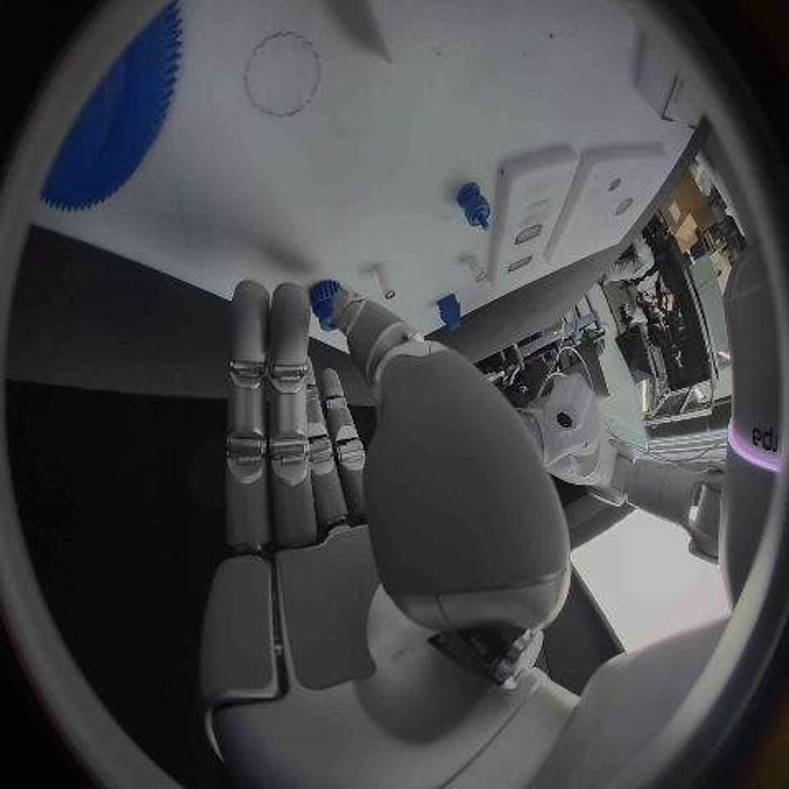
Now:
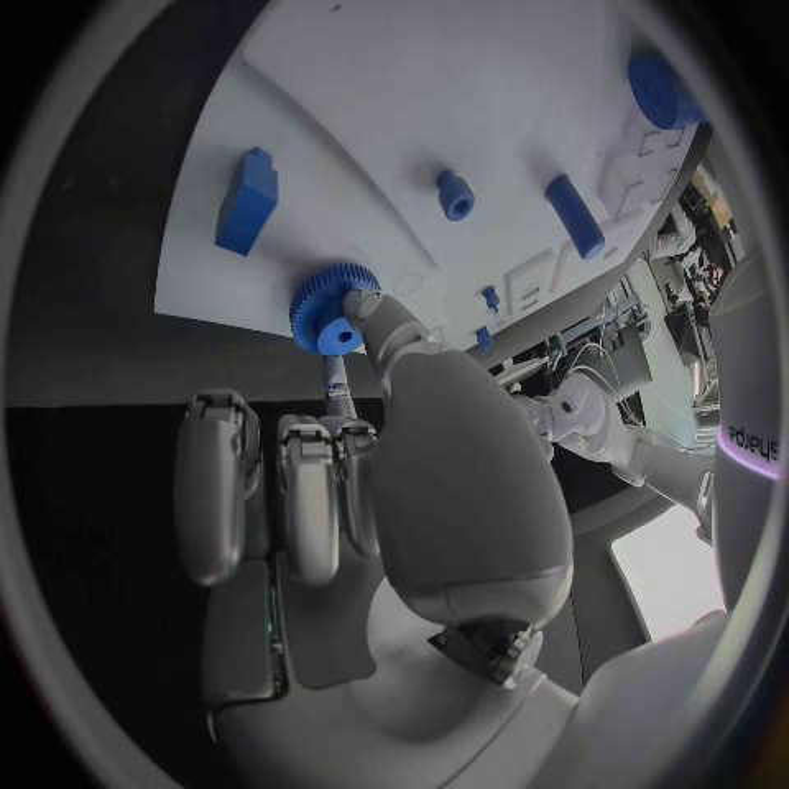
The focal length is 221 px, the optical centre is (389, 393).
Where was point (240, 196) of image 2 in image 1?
moved
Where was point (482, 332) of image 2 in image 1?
[448, 303]
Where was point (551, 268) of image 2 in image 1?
[561, 199]
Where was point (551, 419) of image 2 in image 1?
[538, 438]
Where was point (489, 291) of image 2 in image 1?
[472, 194]
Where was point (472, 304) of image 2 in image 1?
[439, 228]
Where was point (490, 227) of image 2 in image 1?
out of view
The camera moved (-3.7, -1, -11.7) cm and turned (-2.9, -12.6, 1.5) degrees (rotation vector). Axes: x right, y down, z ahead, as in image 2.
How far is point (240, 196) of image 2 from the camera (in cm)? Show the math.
Same point in image 1: it moved, so can't triangulate
Estimated depth ≈ 4.2 cm
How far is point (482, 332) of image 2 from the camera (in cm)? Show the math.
Same point in image 1: (448, 303)
Lens distortion: too large to triangulate
Estimated depth ≈ 29.1 cm
